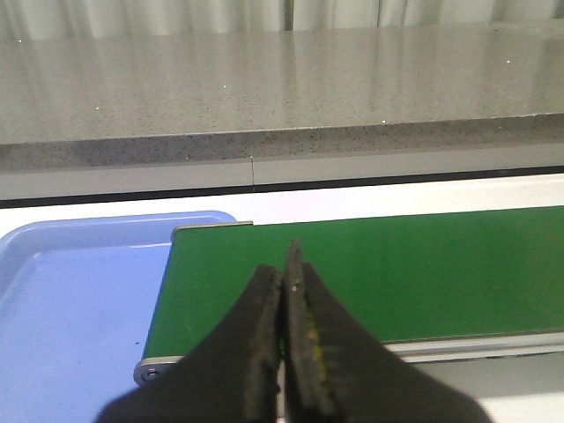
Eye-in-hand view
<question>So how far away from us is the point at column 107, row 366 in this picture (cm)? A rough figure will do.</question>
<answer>37 centimeters</answer>
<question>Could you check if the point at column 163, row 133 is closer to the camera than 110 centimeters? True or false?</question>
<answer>true</answer>
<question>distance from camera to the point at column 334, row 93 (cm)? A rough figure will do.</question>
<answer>67 centimeters</answer>
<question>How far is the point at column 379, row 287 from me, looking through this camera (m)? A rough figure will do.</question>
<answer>0.35 meters</answer>
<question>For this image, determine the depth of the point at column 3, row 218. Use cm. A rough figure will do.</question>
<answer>56 centimeters</answer>
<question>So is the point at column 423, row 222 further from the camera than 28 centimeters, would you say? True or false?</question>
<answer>true</answer>
